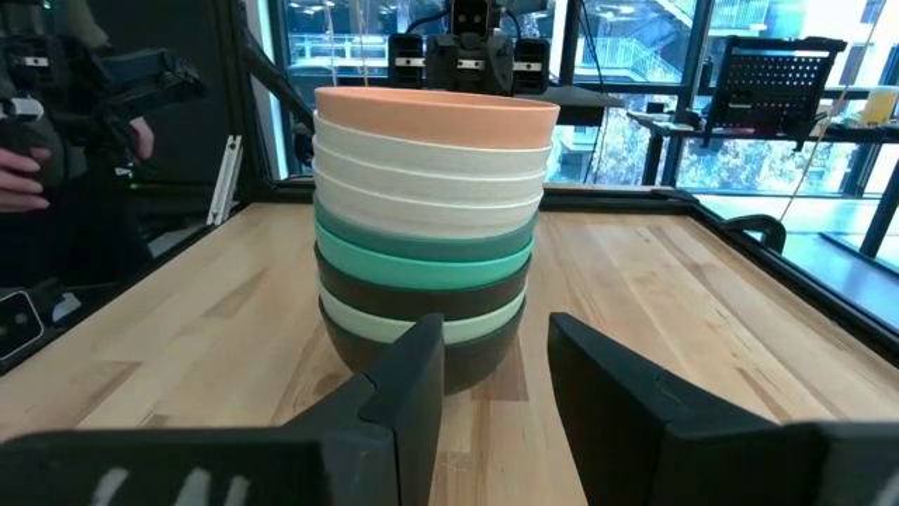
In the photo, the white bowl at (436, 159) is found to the left of the gripper.
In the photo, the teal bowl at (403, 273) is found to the left of the gripper.
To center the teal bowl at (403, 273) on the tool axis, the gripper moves 4 cm left and 4 cm down.
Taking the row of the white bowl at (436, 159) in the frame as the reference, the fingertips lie below it.
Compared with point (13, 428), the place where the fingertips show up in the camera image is higher.
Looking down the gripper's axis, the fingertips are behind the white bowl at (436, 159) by 13 cm.
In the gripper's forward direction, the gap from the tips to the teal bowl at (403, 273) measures 14 cm.
